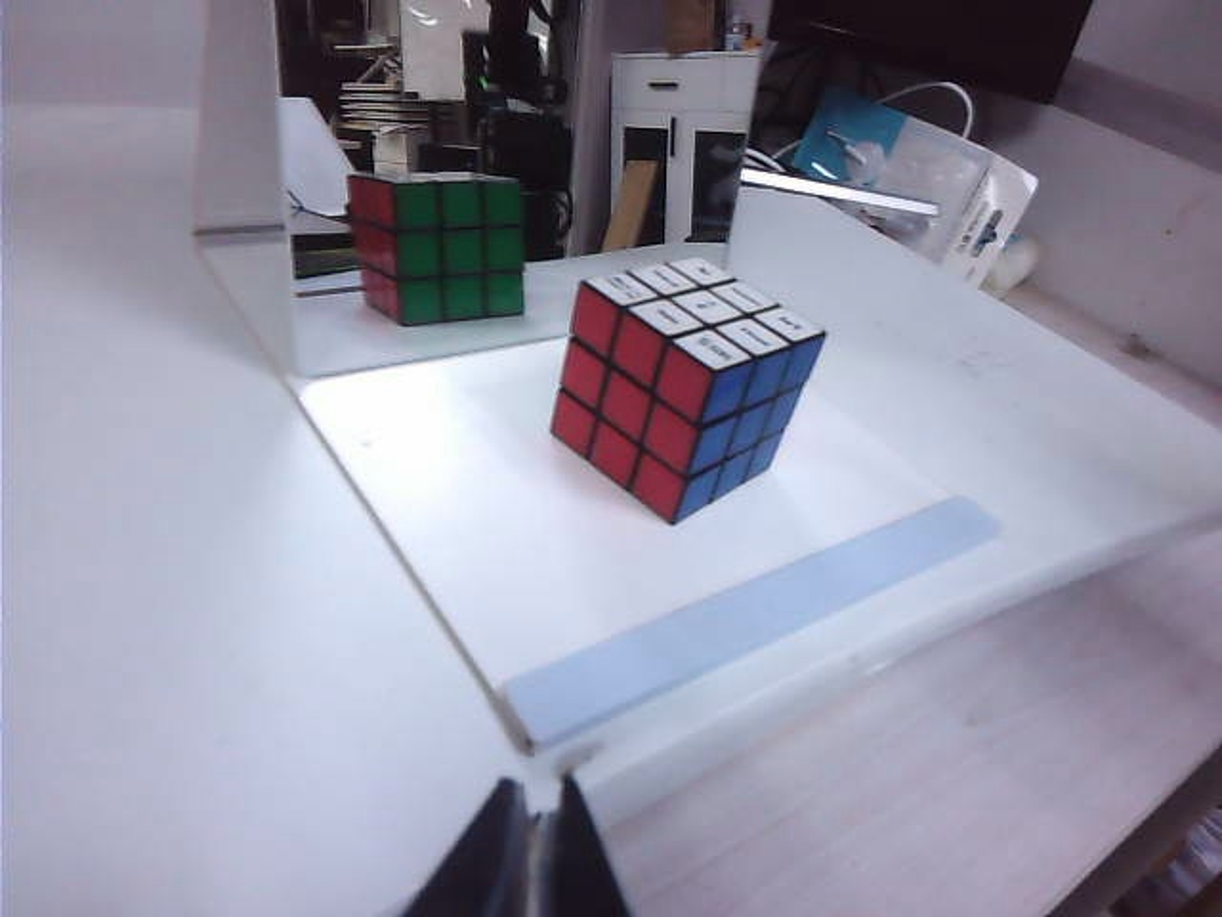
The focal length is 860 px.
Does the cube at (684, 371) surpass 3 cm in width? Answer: yes
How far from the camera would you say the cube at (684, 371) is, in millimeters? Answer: Somewhere near 245 mm.
